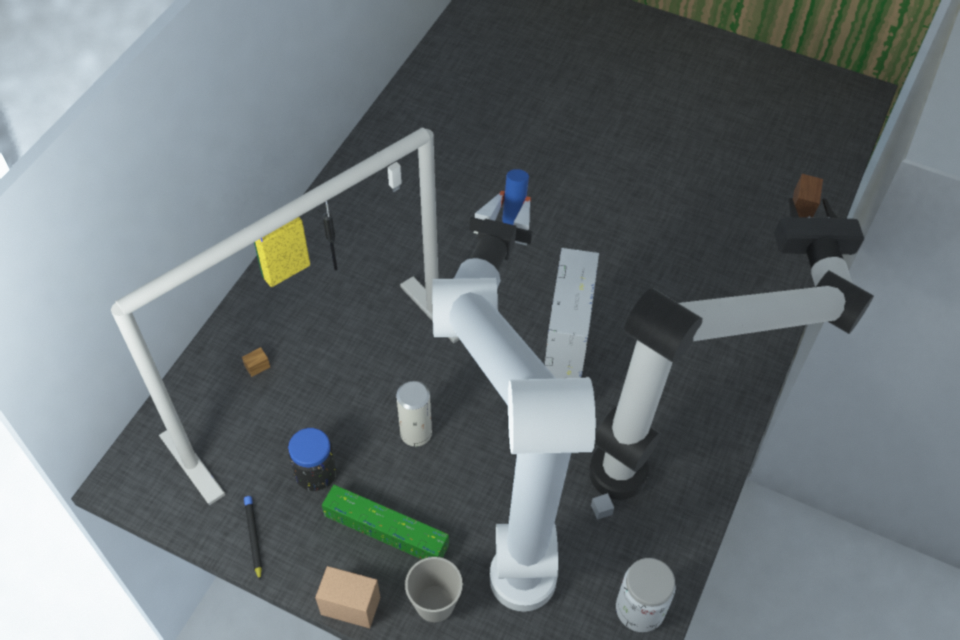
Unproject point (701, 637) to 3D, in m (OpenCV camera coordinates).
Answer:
(0.492, 0.705, 2.428)

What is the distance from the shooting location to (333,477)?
179.4 cm

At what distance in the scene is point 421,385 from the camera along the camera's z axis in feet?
5.766

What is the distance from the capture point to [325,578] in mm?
1634

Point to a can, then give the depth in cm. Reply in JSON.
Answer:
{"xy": [414, 413], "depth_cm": 174.8}

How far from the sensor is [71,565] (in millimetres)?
2507

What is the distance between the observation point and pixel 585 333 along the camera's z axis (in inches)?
66.19

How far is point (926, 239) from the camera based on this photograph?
1808 mm

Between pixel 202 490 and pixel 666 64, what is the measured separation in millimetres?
1334

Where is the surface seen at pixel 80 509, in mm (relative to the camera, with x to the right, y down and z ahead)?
(-668, 317, 1830)

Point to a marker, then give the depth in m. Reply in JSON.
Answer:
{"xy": [253, 535], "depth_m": 1.740}

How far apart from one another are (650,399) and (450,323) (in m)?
0.336

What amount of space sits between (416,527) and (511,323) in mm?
448

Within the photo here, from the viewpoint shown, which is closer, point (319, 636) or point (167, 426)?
point (167, 426)

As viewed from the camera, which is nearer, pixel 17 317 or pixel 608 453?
pixel 17 317

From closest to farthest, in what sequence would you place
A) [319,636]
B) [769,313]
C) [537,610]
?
[769,313], [537,610], [319,636]

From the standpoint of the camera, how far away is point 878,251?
1.877m

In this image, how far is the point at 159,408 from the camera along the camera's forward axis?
5.375 feet

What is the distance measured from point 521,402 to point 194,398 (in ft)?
3.051
